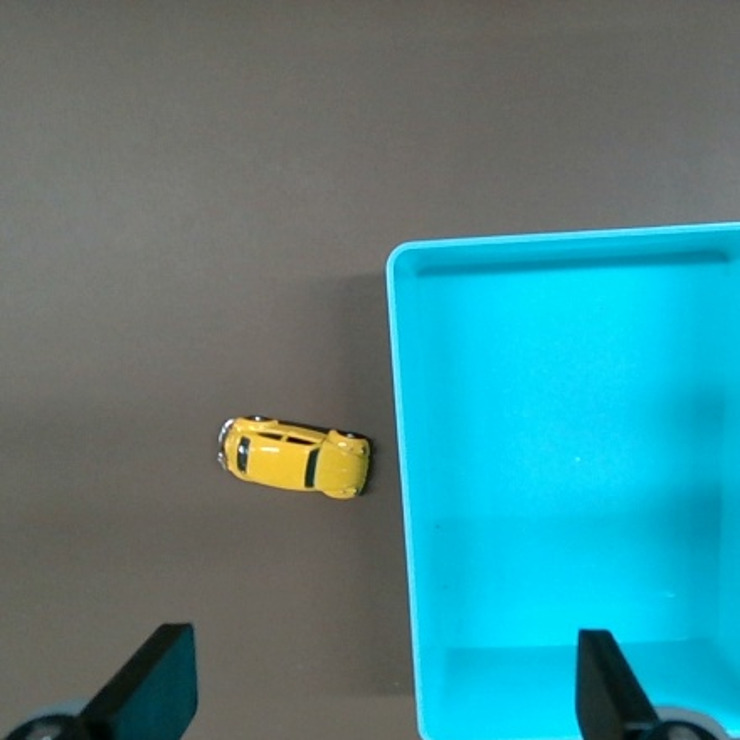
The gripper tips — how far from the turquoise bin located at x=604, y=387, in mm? 347 mm.
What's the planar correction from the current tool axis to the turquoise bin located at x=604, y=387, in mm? Right: 138 mm, up: 37 mm.
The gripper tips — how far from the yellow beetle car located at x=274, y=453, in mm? 312 mm.
